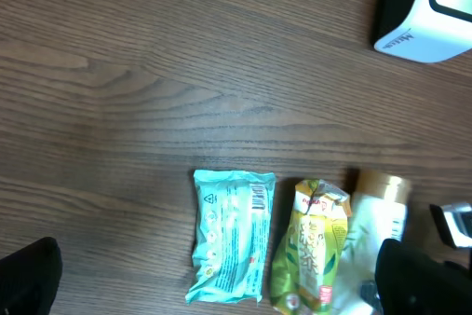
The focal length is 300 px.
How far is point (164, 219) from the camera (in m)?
0.30
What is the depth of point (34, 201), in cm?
27.8
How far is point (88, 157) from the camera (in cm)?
28.5
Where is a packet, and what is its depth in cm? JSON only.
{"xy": [235, 192], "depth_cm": 28.9}
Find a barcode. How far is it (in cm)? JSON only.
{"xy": [257, 189], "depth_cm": 29.6}
